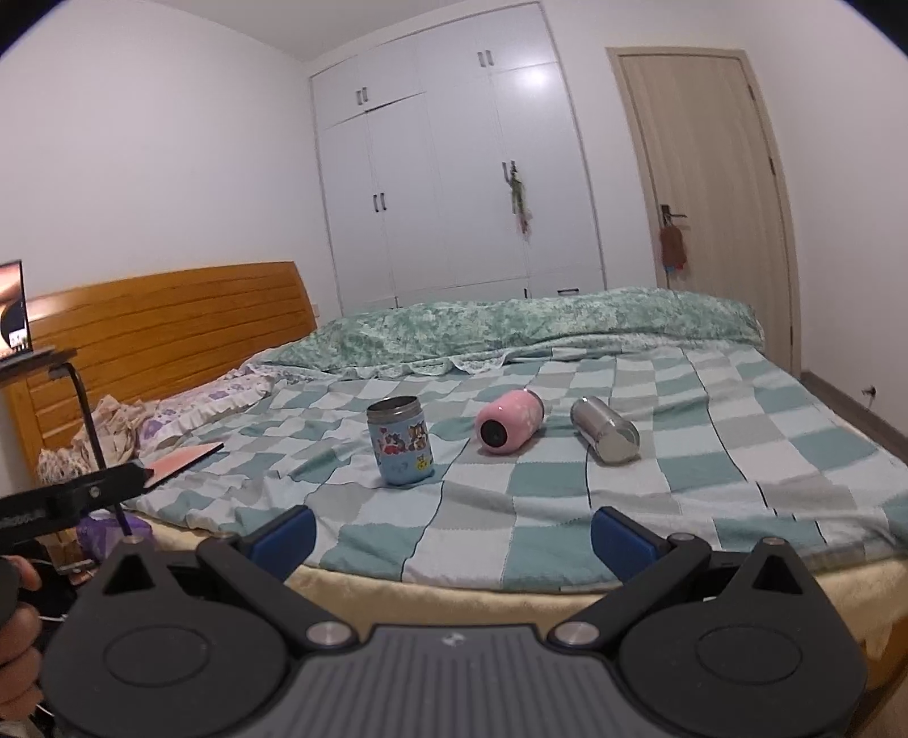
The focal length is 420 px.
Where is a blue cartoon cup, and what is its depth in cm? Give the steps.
Position in the image: (400, 442)
Edge pixels: (390, 397), (409, 484)
Size in the image = √((409 − 390)² + (484 − 397)²) = 89 px
True size ≈ 13.0 cm
Depth = focal length × true size / size in the image = 420 × 13.0 / 89 = 61.3 cm
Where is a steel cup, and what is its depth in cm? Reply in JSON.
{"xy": [605, 429], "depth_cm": 54.8}
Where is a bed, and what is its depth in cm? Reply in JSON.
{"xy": [738, 455], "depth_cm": 46.2}
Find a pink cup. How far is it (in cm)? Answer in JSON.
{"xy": [509, 420], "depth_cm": 62.4}
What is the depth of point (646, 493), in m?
0.45
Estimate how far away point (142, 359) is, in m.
1.32
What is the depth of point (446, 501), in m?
0.52
